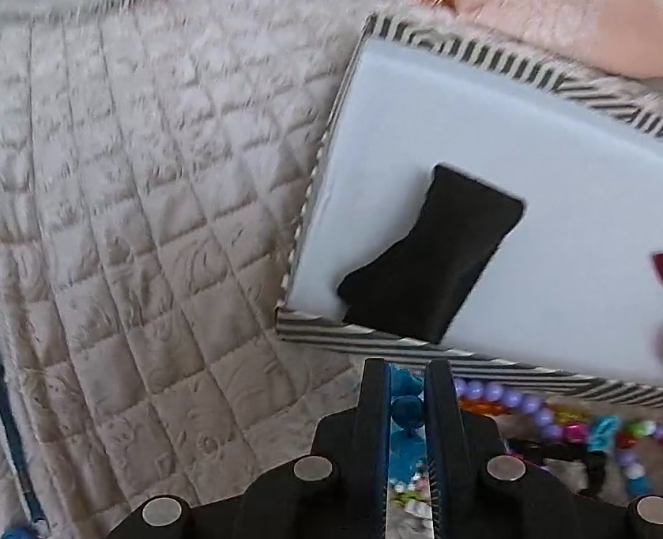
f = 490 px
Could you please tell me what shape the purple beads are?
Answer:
The purple beads are round, like small balls.
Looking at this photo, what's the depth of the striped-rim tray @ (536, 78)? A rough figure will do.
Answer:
311 millimetres
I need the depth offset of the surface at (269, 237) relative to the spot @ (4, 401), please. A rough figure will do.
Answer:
76 millimetres
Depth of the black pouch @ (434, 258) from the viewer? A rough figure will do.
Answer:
217 millimetres
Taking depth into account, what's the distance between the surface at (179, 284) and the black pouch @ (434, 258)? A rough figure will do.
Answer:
123 millimetres
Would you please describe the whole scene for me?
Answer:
A dark gripper reaches over a pale quilted cover, with a turquoise beaded item between its jaws. Beyond it is a shallow box with a white inside and a black-and-white patterned rim, holding a soft-looking black item. Colourful beads lie along the near side of the box.
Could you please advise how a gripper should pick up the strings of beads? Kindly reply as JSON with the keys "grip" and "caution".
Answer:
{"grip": "Close gently around a strand and lift slowly", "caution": "Avoid pulling hard, as the strand could snag or break"}
